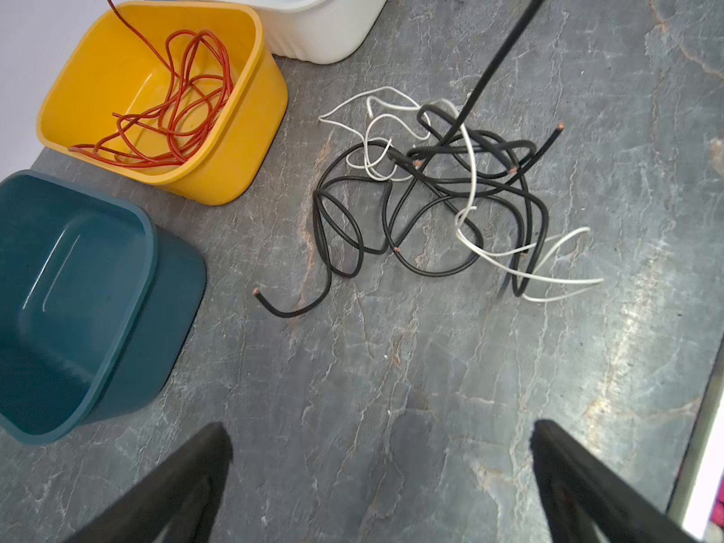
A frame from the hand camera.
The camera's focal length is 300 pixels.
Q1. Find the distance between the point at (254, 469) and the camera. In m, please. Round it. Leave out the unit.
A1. 0.23

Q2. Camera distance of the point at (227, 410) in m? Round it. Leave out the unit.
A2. 0.25

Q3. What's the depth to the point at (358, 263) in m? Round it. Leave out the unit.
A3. 0.24

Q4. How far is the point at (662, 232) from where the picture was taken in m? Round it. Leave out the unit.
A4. 0.18

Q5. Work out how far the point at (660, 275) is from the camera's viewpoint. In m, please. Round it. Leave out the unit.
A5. 0.18

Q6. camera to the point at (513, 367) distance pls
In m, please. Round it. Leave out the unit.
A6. 0.19

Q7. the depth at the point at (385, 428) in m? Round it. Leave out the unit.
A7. 0.21

